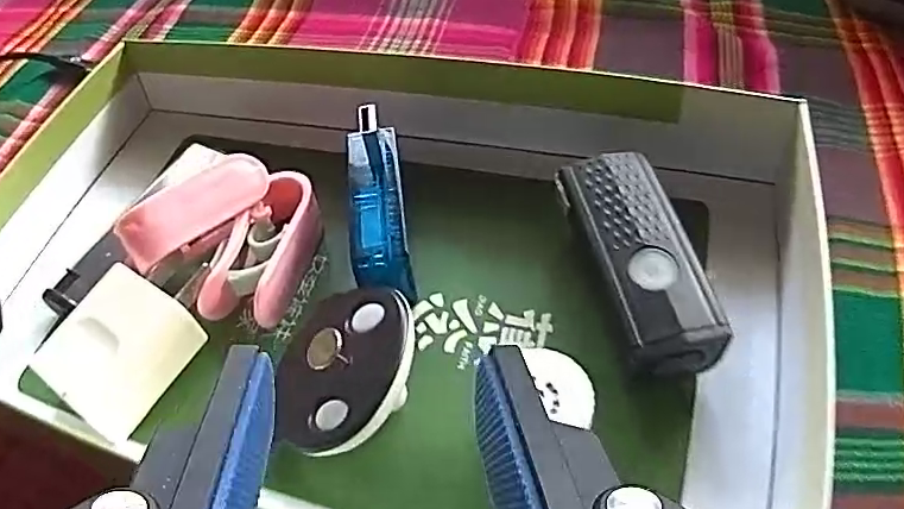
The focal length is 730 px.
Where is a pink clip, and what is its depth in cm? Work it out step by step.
Pixel: (276, 231)
Opposite edges: (227, 233), (304, 272)
Size in the image = √((304 - 227)² + (272 - 233)²) = 86 px
Physical size ≈ 2.5 cm
Distance = focal length × physical size / size in the image = 730 × 2.5 / 86 = 21.2 cm
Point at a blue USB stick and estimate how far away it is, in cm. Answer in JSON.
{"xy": [381, 258], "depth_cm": 19.1}
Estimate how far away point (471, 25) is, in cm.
30.1
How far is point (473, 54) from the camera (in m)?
0.289
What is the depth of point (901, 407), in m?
0.152
